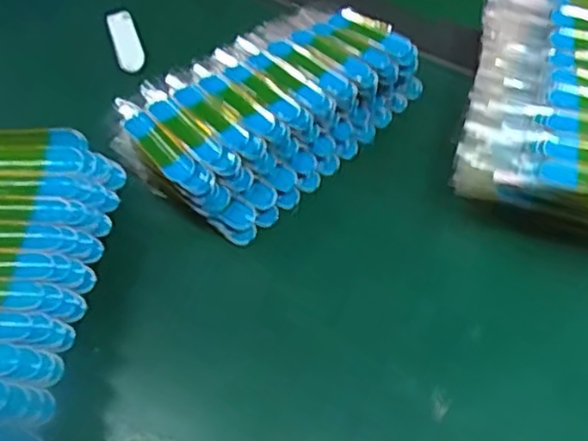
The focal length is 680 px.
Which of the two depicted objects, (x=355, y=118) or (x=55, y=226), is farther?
(x=355, y=118)

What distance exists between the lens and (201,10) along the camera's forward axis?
54.0cm

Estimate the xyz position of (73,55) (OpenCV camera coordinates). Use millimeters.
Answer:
(-302, -226, 1020)

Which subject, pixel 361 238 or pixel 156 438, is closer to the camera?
pixel 156 438

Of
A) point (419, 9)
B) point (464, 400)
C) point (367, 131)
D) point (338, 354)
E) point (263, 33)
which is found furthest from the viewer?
point (419, 9)

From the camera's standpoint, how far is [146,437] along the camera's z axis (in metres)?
0.29

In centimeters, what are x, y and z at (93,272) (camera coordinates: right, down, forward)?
(-8.8, 2.4, 31.5)

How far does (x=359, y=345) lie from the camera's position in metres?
0.31

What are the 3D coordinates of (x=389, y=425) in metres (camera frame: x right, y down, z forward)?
(0.041, 0.088, 0.284)

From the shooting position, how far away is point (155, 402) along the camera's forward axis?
302 millimetres

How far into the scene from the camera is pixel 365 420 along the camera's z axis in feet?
0.94

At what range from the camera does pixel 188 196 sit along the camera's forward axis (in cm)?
34.3

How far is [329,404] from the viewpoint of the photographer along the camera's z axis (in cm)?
29.5

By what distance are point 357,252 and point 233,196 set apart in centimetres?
6.8

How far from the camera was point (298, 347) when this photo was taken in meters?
0.32

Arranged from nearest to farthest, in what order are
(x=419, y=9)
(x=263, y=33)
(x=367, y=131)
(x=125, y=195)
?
1. (x=125, y=195)
2. (x=367, y=131)
3. (x=263, y=33)
4. (x=419, y=9)

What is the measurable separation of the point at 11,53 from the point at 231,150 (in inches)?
26.76

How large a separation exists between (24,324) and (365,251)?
0.16 meters

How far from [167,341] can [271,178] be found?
96mm

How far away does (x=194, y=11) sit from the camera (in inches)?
21.20

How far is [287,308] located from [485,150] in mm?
120

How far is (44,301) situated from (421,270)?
0.568 feet
